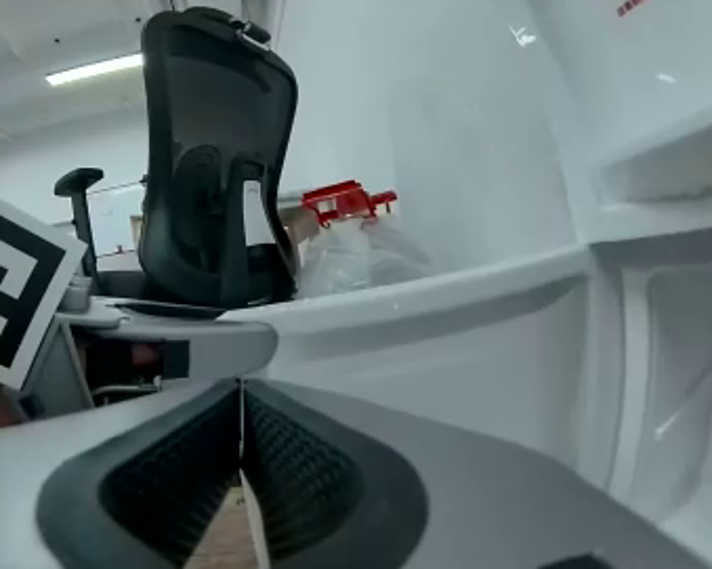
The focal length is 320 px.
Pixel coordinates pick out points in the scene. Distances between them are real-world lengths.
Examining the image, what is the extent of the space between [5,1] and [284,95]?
11.768 ft

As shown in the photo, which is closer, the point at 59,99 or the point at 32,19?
the point at 32,19

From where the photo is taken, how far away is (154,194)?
52.0 cm

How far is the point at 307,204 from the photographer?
49.6cm

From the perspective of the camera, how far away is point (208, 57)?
0.528 metres

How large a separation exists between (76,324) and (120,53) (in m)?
4.446

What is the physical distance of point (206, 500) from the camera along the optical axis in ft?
0.302

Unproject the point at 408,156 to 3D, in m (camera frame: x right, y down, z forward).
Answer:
(0.174, -0.380, 0.947)

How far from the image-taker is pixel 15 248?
0.069 m

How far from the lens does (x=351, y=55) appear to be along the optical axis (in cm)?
107.0

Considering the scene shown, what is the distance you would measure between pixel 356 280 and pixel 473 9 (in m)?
0.614

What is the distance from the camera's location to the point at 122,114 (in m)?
3.146

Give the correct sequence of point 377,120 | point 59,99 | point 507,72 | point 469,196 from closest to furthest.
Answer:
point 507,72 < point 469,196 < point 377,120 < point 59,99

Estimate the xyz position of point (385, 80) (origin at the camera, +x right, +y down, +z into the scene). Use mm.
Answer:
(131, -643, 924)

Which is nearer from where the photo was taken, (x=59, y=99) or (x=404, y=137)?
(x=404, y=137)

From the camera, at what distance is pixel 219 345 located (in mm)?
156

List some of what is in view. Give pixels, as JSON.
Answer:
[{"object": "door", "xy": [416, 305]}]

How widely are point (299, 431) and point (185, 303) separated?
0.560 metres
